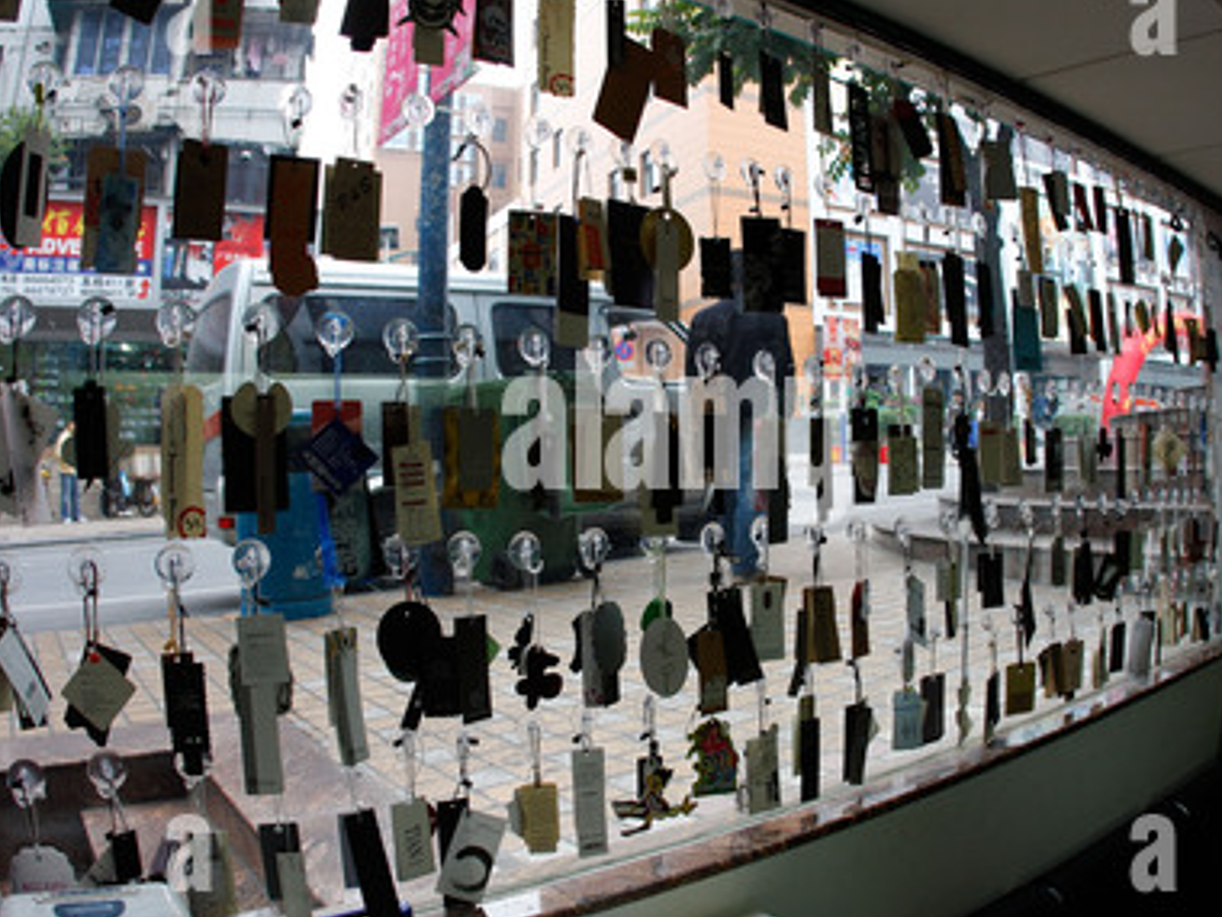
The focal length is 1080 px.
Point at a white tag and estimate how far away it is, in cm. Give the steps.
Location: (345, 696)
Endpoints: (339, 629), (352, 764)
Size in the image = sqrt((352 - 339)**2 + (764 - 629)**2) = 136 px
Actual size ~ 8.8 cm
Distance from the camera = focal length * actual size / size in the image = 1080 * 8.8 / 136 = 69.9 cm
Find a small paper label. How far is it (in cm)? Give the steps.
Location: (590, 802)
Endpoints: (586, 748), (593, 854)
Size in the image = sqrt((593 - 586)**2 + (854 - 748)**2) = 106 px
Actual size ~ 8.2 cm
Distance from the camera = focal length * actual size / size in the image = 1080 * 8.2 / 106 = 83.5 cm
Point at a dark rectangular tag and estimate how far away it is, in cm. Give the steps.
Location: (570, 287)
Endpoints: (567, 217), (577, 349)
Size in the image = sqrt((577 - 567)**2 + (349 - 217)**2) = 132 px
Actual size ~ 9.5 cm
Distance from the camera = focal length * actual size / size in the image = 1080 * 9.5 / 132 = 77.7 cm
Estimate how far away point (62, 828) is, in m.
0.784
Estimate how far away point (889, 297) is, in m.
1.065
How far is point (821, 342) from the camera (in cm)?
105.7
